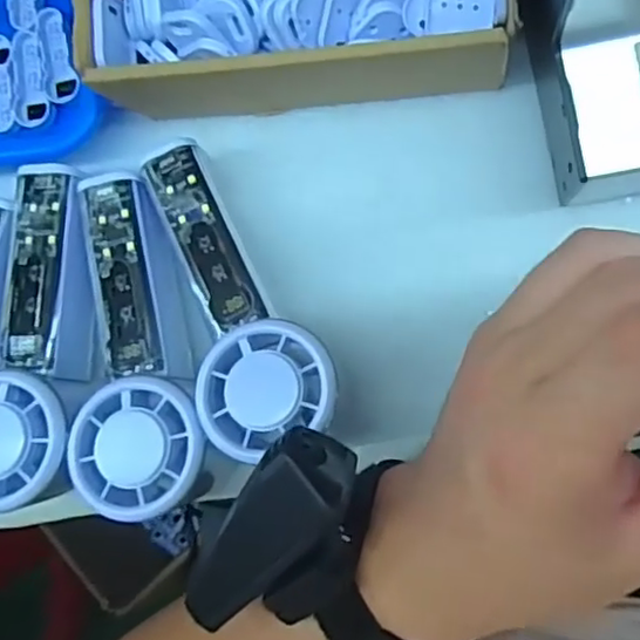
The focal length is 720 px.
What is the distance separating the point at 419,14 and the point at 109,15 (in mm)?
142

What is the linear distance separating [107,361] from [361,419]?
119 mm

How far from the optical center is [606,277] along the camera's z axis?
18.4 centimetres

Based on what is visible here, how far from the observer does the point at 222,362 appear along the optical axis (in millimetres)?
308

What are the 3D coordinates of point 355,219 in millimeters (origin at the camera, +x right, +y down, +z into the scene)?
(18, -51, 357)

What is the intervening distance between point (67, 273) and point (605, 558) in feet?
0.857

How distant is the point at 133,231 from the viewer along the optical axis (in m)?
0.344

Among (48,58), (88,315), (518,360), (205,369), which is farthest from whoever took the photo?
(48,58)

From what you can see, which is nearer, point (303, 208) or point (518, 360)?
point (518, 360)

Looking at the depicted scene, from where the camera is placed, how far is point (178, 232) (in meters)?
0.334

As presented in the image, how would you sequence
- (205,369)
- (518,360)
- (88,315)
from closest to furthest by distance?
(518,360) → (205,369) → (88,315)

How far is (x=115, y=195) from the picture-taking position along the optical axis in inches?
13.52

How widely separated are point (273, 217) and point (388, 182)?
60 millimetres

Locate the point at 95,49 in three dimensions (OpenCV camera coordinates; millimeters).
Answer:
(-99, -120, 319)

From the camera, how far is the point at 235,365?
0.307m

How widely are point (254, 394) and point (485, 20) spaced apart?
187 millimetres

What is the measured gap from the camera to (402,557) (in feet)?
0.781

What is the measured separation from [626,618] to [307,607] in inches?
6.22

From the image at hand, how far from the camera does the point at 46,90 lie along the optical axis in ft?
1.242

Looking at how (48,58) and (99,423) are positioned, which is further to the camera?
(48,58)

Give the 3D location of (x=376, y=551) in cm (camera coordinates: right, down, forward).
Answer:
(1.9, 7.4, 24.4)

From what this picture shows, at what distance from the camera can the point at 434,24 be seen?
0.297 metres
